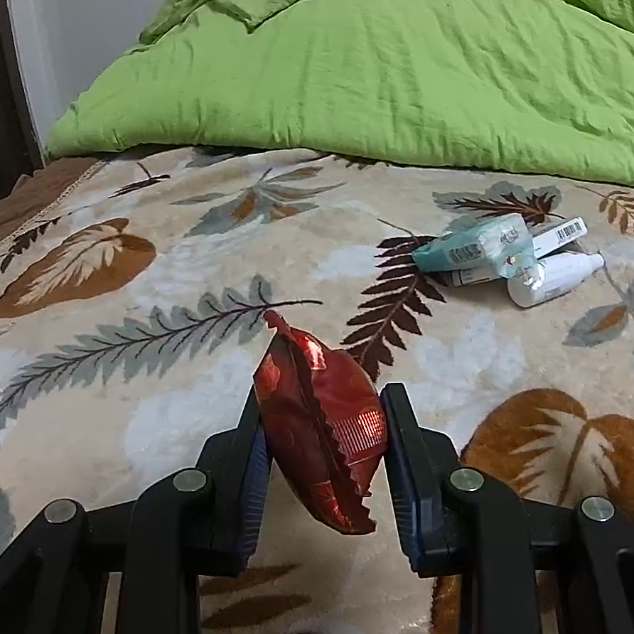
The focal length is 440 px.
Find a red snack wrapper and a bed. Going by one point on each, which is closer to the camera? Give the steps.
Red snack wrapper: at (321, 422), depth ≈ 8.7 cm
Bed: at (83, 379), depth ≈ 24.2 cm
Comparison: 8.7 < 24.2
Closer: red snack wrapper
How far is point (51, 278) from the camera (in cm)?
32.3
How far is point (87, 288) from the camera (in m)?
0.315
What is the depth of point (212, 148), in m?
0.532
